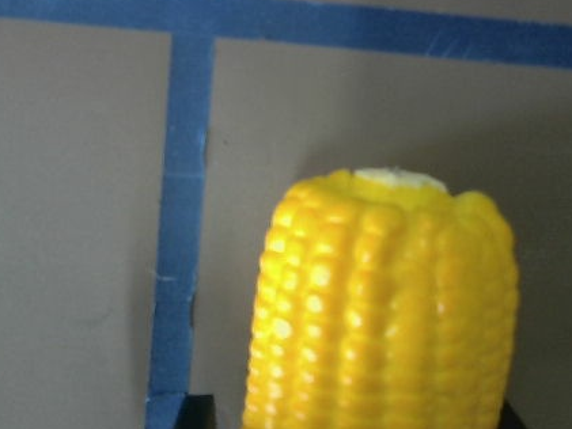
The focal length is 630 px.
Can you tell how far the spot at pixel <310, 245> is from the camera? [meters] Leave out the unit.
0.111
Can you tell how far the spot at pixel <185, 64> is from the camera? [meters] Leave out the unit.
0.143
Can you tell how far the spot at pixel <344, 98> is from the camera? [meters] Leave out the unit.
0.143
